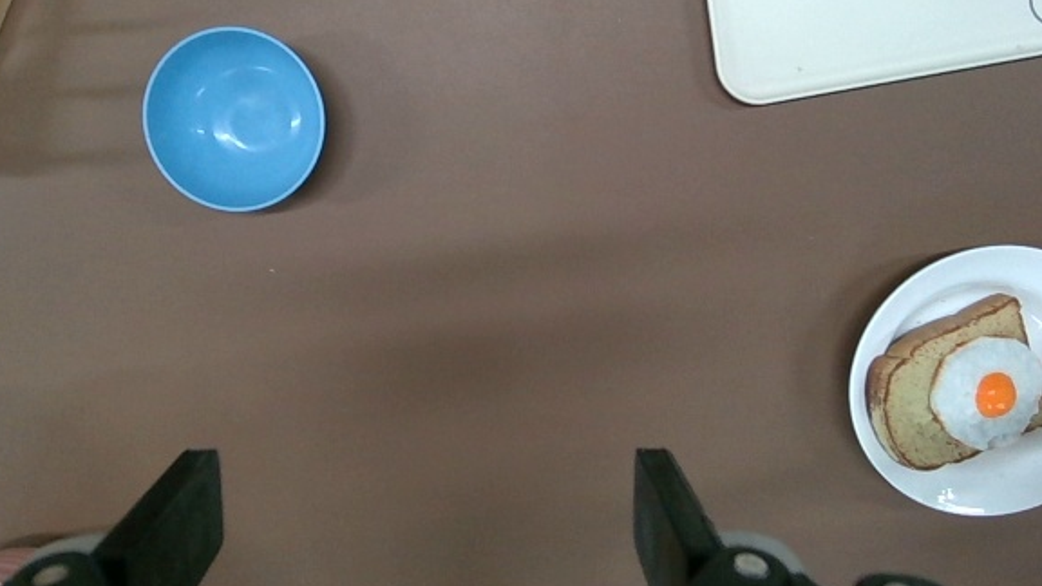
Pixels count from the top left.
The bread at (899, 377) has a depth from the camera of 20.5 in.
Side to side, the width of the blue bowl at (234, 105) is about 5.1 in.
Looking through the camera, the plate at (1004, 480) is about 21.8 in away.
